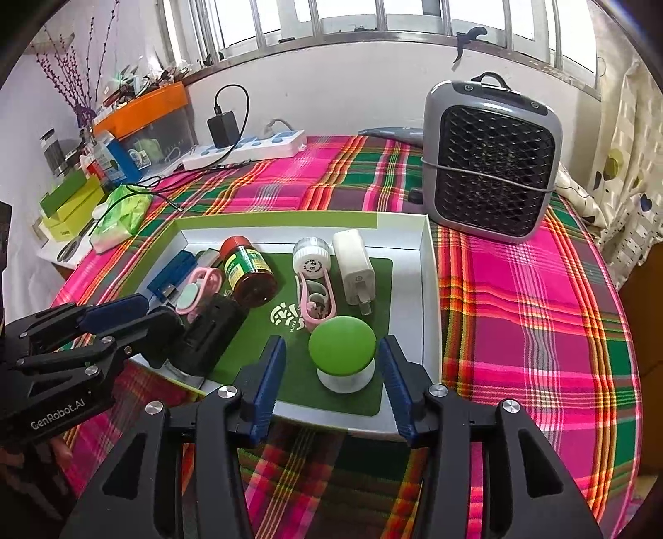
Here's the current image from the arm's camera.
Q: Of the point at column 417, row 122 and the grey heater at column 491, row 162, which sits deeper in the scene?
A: The more distant is the point at column 417, row 122.
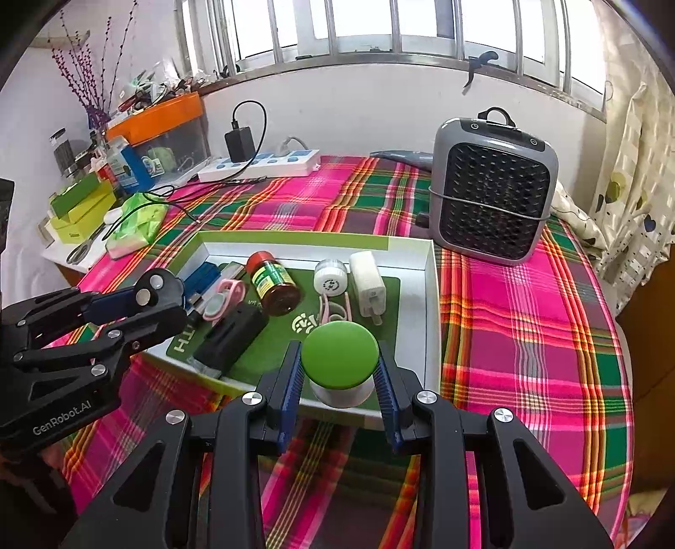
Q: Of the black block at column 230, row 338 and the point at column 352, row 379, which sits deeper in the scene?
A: The more distant is the black block at column 230, row 338.
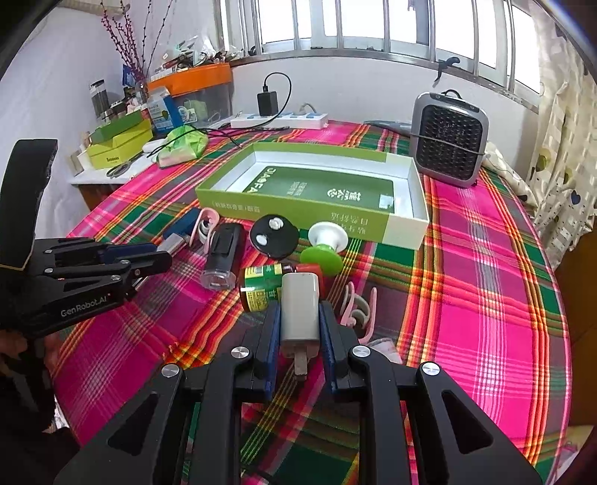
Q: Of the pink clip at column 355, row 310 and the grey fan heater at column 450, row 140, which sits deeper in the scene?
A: The more distant is the grey fan heater.
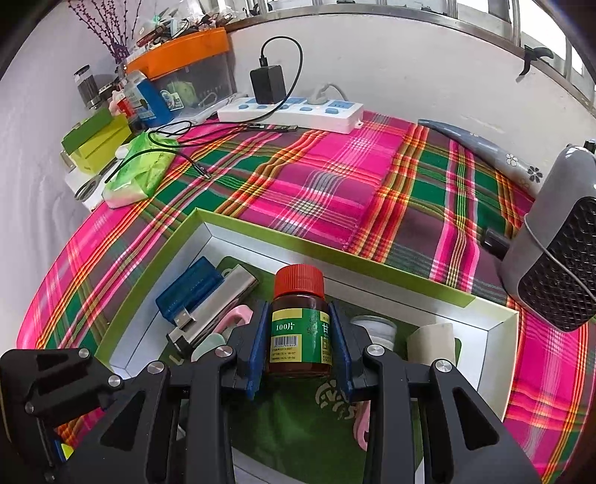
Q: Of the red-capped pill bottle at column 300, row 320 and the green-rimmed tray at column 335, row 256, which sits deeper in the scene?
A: The more distant is the green-rimmed tray.
